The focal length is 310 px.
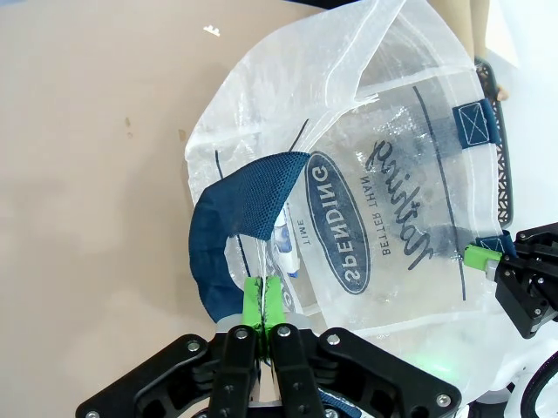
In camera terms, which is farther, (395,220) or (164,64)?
(164,64)

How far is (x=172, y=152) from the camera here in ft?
1.017

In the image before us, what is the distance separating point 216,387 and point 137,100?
306 mm

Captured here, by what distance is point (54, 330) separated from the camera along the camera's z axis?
244 millimetres

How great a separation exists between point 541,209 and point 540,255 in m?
1.164

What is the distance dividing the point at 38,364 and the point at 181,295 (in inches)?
7.17

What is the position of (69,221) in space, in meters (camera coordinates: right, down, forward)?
(-0.210, -0.003, 0.256)

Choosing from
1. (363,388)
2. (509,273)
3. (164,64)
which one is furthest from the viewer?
(164,64)

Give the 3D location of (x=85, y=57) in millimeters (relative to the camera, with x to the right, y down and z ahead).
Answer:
(-212, -179, 253)

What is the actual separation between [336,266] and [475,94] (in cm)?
17.0

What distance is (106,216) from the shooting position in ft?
0.907

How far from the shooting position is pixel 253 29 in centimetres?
35.2

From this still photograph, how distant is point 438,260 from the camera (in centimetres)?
22.5

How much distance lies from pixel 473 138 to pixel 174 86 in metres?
0.293

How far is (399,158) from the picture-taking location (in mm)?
210

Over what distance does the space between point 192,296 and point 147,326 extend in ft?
0.193

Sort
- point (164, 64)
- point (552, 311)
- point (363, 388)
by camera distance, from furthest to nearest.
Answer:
point (164, 64)
point (552, 311)
point (363, 388)

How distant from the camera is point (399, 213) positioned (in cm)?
22.6

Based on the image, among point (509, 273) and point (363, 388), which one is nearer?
point (363, 388)

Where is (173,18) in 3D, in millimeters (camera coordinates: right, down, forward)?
(-132, -244, 300)

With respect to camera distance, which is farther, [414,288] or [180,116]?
[180,116]

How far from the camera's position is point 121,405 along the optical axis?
0.233 feet

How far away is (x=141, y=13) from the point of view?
0.917 feet
